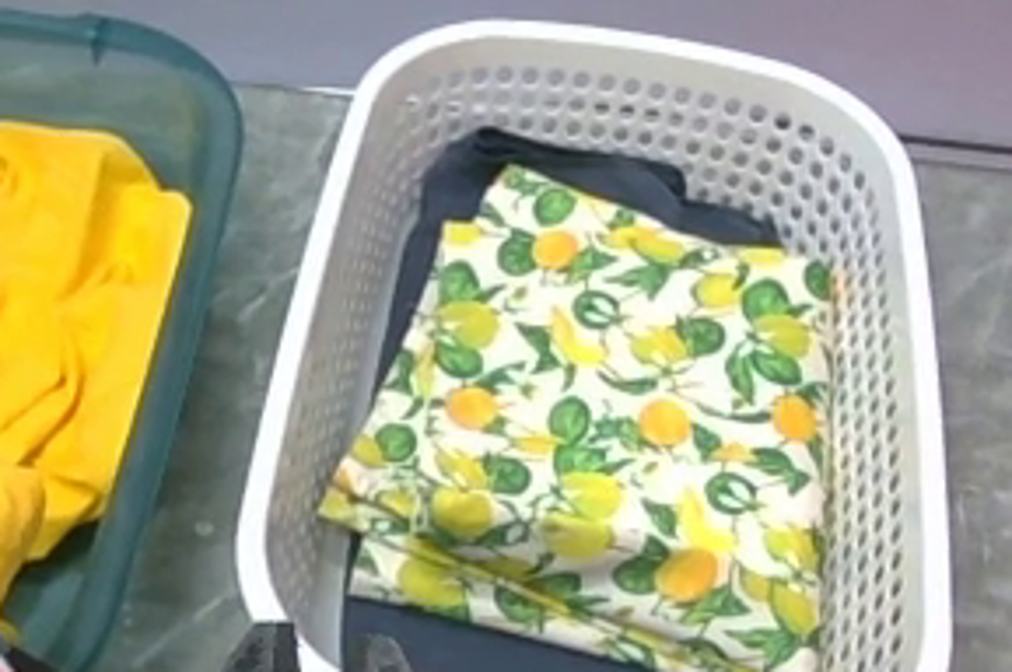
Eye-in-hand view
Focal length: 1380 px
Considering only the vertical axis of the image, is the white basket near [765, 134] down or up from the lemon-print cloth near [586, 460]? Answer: Up
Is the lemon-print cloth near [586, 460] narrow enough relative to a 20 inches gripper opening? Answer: Yep
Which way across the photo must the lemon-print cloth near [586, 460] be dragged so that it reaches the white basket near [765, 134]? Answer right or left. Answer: Right
